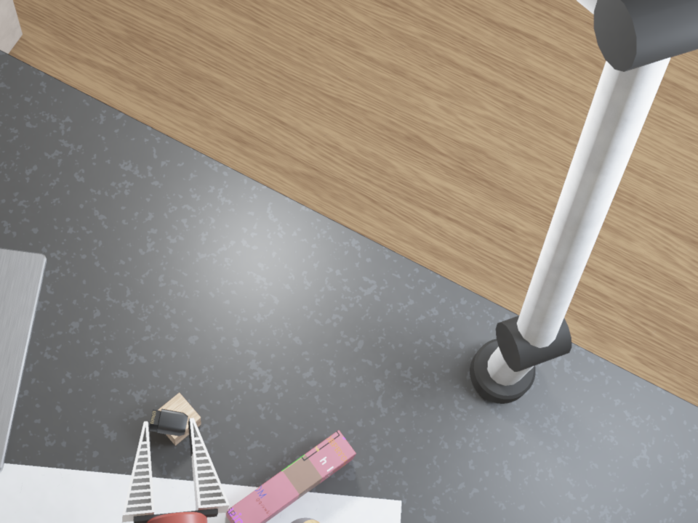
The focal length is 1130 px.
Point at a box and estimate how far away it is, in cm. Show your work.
Pixel: (293, 481)
Edge pixels: (281, 471), (299, 497)
Span in pixels = √((299 − 281)² + (497 − 471)²) = 32 px
Physical span ≈ 4.0 cm
Distance from the camera = focal length × physical span / span in pixels = 1130 × 4.0 / 32 = 141.2 cm
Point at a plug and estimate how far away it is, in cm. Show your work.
Pixel: (169, 422)
Edge pixels: (150, 419), (186, 425)
Span in pixels = √((186 − 150)² + (425 − 419)²) = 36 px
Physical span ≈ 4.1 cm
Distance from the camera = focal length × physical span / span in pixels = 1130 × 4.1 / 36 = 128.7 cm
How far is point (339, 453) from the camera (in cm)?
148.5
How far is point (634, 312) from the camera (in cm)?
257.3
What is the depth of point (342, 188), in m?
2.60
